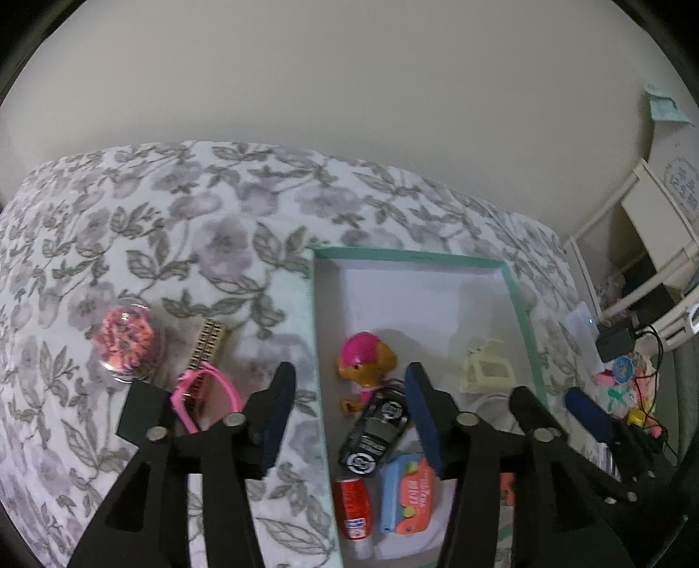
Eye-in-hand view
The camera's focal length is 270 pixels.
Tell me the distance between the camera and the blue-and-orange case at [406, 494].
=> From the lens, the blue-and-orange case at [406, 494] is about 0.16 m away.
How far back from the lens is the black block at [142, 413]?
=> The scene depth at the black block at [142, 413] is 0.14 m.
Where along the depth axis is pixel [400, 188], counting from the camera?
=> The distance from the camera to pixel [400, 188] comes out to 0.34 m.
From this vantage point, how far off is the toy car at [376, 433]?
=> Seen from the camera, the toy car at [376, 433] lies at a depth of 0.15 m.
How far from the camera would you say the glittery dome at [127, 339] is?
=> The estimated depth of the glittery dome at [127, 339] from the camera is 0.16 m.
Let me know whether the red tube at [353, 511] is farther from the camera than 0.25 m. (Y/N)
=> N
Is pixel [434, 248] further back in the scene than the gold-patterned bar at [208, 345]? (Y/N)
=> Y
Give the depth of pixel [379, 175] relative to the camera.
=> Pixel [379, 175] sits 0.34 m from the camera.
